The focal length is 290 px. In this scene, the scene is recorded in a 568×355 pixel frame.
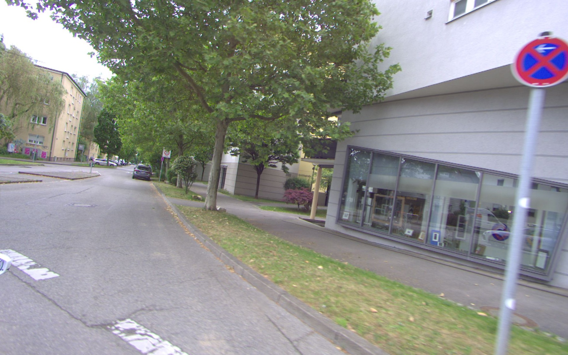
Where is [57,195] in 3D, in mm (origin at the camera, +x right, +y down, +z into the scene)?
(-8535, 360, 10936)

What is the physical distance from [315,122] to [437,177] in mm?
4472

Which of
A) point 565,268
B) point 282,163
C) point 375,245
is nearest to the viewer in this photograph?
point 565,268

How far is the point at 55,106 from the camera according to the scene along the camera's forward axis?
4027 cm

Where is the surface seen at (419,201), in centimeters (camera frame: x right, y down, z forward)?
(807, 92, 1760)

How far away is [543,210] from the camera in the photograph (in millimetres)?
7572

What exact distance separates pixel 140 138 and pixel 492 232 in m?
36.8

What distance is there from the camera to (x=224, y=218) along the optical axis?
10006 millimetres

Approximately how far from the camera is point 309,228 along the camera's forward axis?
12.4 meters

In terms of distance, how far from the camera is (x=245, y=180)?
94.2ft

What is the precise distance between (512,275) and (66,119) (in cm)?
5891

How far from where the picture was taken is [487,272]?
826 cm

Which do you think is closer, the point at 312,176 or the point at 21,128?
the point at 312,176

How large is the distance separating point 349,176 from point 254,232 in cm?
590

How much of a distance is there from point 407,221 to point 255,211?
26.7 feet

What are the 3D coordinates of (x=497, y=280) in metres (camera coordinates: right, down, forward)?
(5.40, 2.32, 7.42)

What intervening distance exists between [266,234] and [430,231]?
5451mm

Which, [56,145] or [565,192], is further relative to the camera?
[56,145]

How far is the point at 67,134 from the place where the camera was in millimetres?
50709

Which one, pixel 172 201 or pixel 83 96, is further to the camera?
pixel 83 96

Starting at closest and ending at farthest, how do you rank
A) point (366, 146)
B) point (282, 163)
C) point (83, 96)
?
1. point (366, 146)
2. point (282, 163)
3. point (83, 96)

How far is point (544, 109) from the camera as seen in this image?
2454 mm

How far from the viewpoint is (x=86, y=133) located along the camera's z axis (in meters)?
66.7
